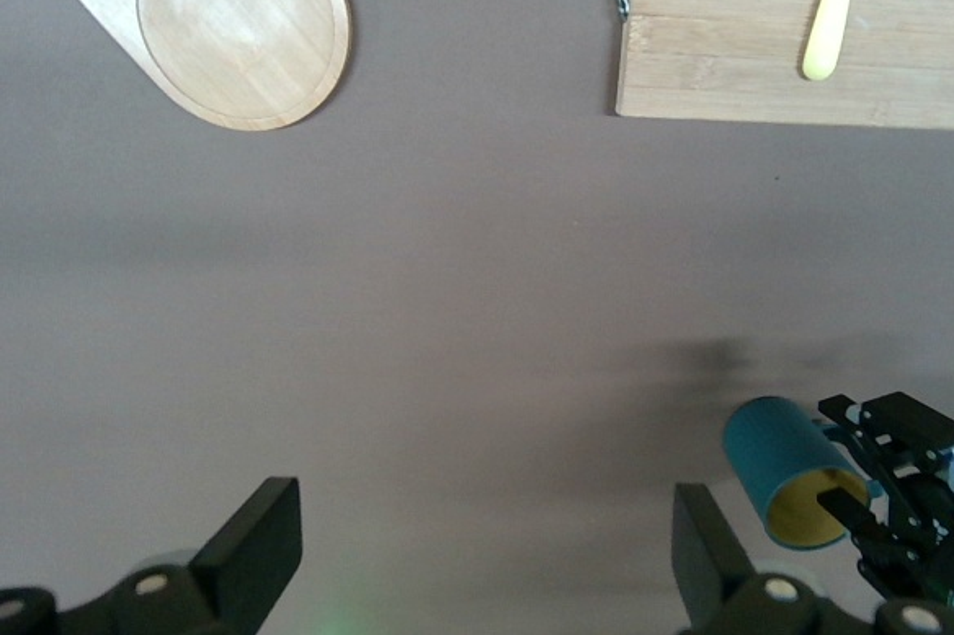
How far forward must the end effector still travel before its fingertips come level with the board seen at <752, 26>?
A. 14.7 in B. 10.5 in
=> B
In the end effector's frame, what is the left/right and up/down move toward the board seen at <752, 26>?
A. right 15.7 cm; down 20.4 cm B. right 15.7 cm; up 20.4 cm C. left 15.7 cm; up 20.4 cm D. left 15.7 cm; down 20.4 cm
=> B
